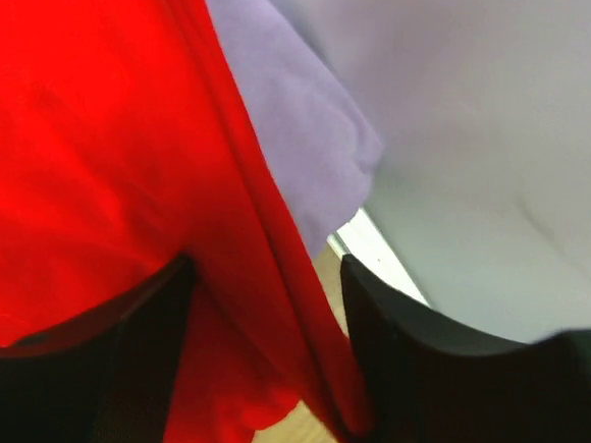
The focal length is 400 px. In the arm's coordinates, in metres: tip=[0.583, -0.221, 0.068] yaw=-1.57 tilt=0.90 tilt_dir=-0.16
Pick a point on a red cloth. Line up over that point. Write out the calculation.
Red cloth: pixel (106, 156)
Spot straight below the gripper: (263, 264)
Gap right in the picture ≈ -0.056 m
Gap up in the picture ≈ 0.040 m
Picture right, in the arm's axes = (cos(yaw), sin(yaw)) = (cos(-1.57), sin(-1.57)) = (0.001, -1.000)
Picture up, in the arm's axes = (-sin(yaw), cos(yaw)) = (1.000, 0.001)
Move = gap right × picture right + gap up × picture up = -0.056 × (0.001, -1.000) + 0.040 × (1.000, 0.001) = (0.040, 0.056) m
New position = tip + move = (0.583, -0.221) + (0.040, 0.056) = (0.623, -0.165) m
Distance to move = √(0.040² + 0.056²) = 0.069 m
Lined up before moving (within 0.02 m)? 0.069 ≥ 0.02, so no
